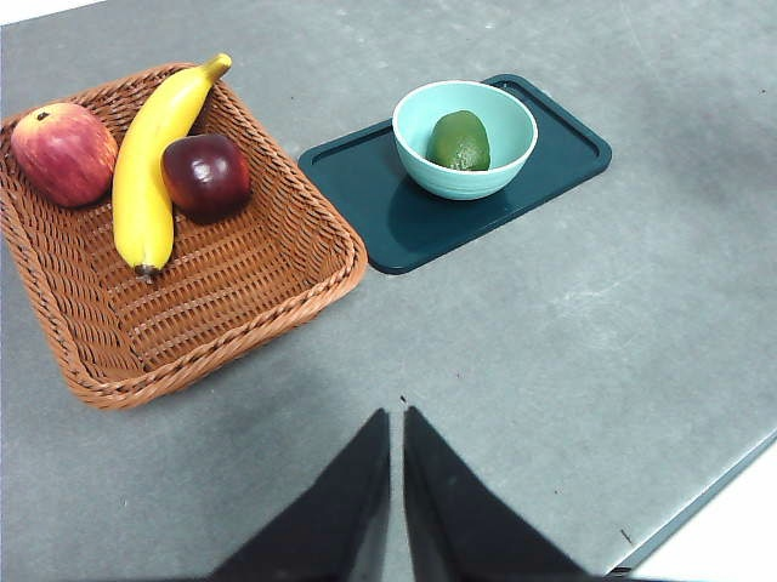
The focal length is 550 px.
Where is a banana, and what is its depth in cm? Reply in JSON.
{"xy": [152, 164], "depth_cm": 42.5}
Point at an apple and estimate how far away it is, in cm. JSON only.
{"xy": [62, 150], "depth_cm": 40.4}
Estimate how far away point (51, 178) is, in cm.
41.0
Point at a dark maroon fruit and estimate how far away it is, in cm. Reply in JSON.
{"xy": [208, 173], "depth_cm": 40.5}
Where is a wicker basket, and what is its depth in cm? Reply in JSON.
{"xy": [261, 260], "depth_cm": 43.0}
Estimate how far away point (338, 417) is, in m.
0.368
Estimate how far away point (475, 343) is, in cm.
40.4
